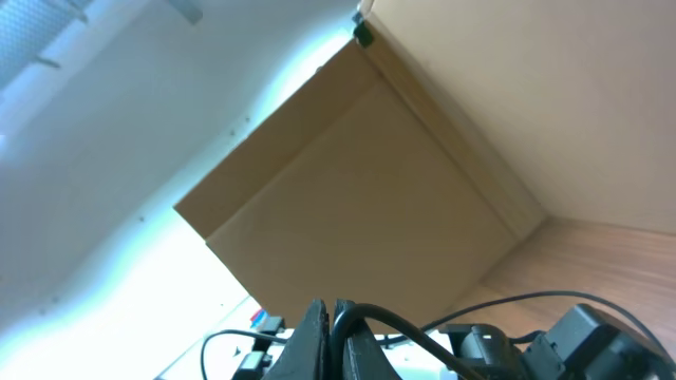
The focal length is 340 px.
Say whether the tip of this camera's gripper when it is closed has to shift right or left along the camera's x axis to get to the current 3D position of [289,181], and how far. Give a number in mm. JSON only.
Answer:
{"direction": "left", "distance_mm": 127}

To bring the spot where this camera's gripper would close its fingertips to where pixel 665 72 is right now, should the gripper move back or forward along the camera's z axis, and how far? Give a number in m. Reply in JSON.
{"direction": "forward", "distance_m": 0.329}

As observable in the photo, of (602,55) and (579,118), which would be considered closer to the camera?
(602,55)

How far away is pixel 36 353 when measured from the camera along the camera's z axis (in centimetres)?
237.1

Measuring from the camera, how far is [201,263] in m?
2.339

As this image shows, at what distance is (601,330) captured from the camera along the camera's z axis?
287mm

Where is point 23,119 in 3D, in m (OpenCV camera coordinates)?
(-1.924, -0.429, 2.099)

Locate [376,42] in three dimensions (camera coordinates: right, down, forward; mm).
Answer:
(118, -412, 961)

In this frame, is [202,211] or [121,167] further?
[121,167]

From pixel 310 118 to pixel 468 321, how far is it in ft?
2.243

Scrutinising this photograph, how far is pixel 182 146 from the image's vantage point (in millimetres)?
2304

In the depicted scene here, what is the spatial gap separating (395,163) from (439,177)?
13.1 centimetres

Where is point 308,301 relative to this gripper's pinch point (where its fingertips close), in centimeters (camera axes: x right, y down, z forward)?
(-7.2, 28.2, 87.2)

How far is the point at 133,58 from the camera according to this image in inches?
89.48

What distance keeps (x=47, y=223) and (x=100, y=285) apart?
1.819 feet

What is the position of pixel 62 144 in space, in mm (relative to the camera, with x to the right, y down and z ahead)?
(-1822, -302, 2272)

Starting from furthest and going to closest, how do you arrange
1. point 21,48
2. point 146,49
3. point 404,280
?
point 146,49
point 21,48
point 404,280

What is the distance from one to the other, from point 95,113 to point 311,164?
2.063 m

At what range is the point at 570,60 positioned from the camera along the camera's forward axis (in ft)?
1.700

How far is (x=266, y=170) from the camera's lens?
0.982 m

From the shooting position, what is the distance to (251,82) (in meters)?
2.275

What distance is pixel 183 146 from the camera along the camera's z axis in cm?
230.4

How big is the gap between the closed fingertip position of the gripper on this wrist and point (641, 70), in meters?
0.566

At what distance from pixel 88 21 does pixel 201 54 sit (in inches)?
24.72

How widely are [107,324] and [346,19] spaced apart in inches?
104.36

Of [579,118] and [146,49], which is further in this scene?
[146,49]

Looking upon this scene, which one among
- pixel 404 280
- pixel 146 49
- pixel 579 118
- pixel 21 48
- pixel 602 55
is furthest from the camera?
pixel 146 49
